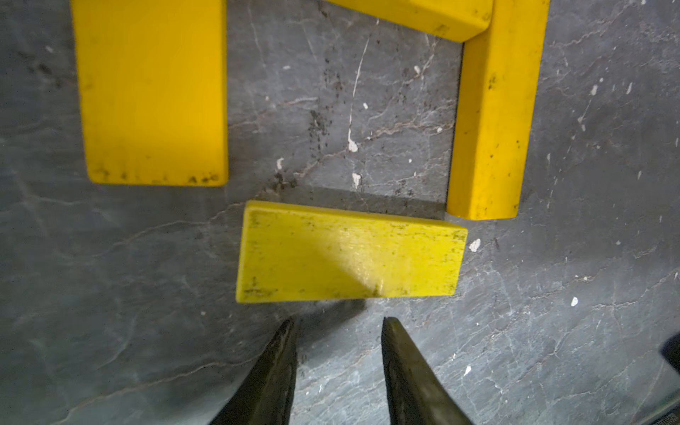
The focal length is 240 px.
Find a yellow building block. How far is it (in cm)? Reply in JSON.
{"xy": [454, 20], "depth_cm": 8.4}
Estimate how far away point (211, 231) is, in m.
0.080
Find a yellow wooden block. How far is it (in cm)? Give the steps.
Location: (501, 55)
Endpoints: (458, 102), (532, 113)
Size in the image = sqrt((532 - 458)^2 + (113 - 102)^2) = 75 px
True size ≈ 3.1 cm
Distance = focal length * true size / size in the image = 240 * 3.1 / 75 = 9.9 cm
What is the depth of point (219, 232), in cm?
8.0
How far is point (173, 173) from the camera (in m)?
0.061
